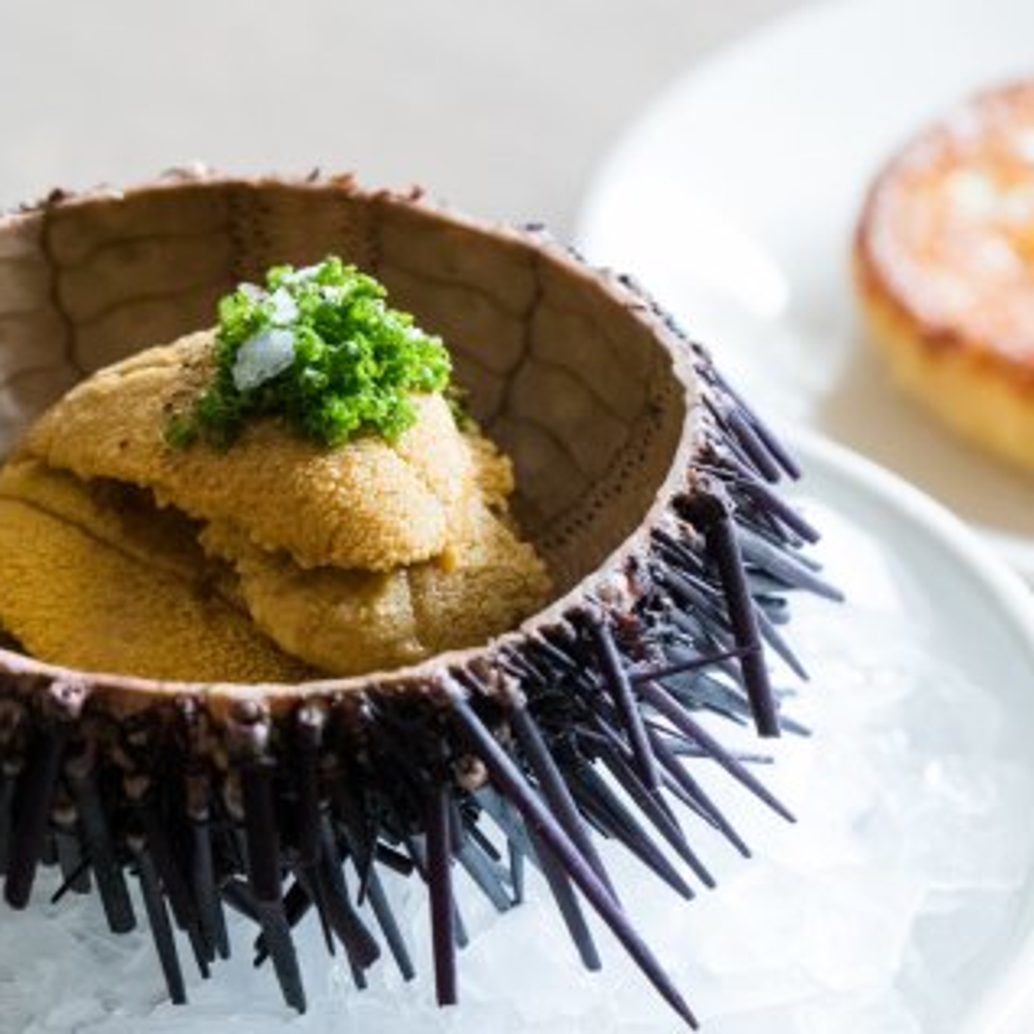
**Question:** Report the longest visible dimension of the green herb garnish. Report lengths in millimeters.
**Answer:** Probably 27mm.

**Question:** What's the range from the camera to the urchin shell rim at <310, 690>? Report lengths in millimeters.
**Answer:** About 336mm.

